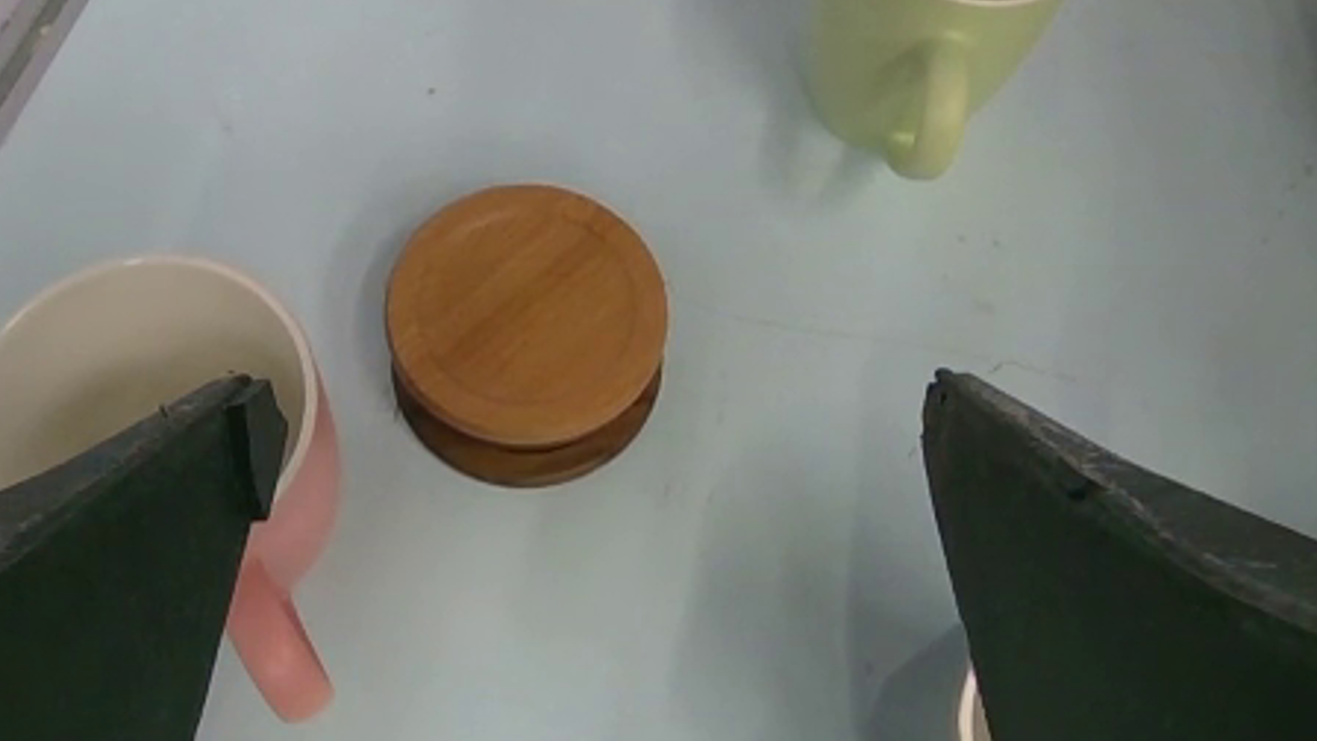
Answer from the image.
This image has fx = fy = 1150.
### Compared with the pink mug, is the stacked brown coasters at pixel column 527, row 330 further right or left in the photo?
right

### Is the stacked brown coasters at pixel column 527, row 330 less broad than 15 centimeters? Answer yes or no.
yes

